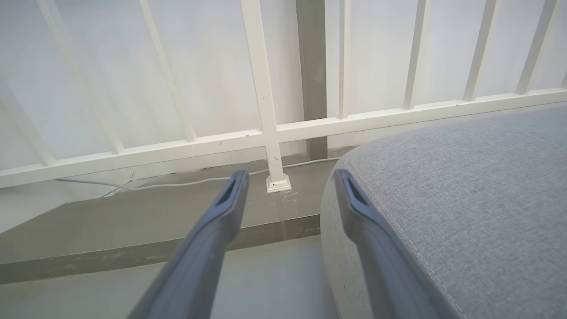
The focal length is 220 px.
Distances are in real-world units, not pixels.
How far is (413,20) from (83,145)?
1.24m

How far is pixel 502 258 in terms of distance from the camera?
13.3cm

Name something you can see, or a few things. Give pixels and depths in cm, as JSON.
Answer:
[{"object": "floor", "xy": [266, 274], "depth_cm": 49.7}, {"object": "white railing", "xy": [266, 110], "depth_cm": 54.3}, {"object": "seat", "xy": [465, 199], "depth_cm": 17.6}]

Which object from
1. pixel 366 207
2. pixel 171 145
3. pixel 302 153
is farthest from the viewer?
pixel 302 153

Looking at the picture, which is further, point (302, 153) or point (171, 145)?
point (302, 153)

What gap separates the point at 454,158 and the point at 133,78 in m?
0.87

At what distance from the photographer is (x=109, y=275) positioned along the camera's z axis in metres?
0.53

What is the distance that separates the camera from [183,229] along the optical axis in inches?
21.76

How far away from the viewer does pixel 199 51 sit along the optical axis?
686mm

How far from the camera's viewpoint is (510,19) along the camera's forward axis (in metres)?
0.72

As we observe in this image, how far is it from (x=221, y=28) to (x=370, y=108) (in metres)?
0.60

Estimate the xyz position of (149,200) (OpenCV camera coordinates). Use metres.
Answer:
(-0.426, 0.134, 0.678)

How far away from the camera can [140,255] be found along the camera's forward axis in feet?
1.76

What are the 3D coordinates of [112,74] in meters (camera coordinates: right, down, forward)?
(-0.558, -0.276, 0.684)

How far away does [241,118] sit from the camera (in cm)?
81.0

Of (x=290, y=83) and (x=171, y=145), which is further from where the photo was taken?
(x=290, y=83)

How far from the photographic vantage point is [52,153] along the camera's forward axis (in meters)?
0.55

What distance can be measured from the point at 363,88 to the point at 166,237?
80.0 centimetres
